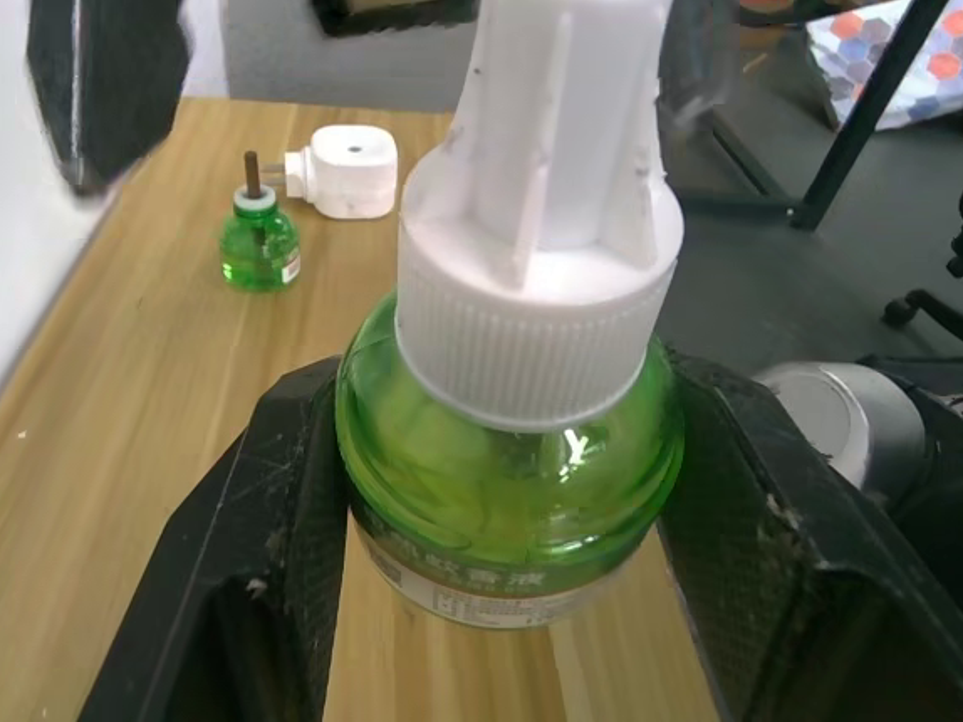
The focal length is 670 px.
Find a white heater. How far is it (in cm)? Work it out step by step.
Position in the image: (343, 172)
Opposite edges: (284, 172), (396, 172)
Span in pixels = 396 - 284 = 112 px
Physical span ≈ 7.2 cm
Distance = focal length × physical span / span in pixels = 670 × 7.2 / 112 = 43.1 cm
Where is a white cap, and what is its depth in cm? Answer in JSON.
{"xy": [530, 338], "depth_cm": 5.8}
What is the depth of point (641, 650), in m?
0.249
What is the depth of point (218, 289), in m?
0.369
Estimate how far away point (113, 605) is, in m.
0.238
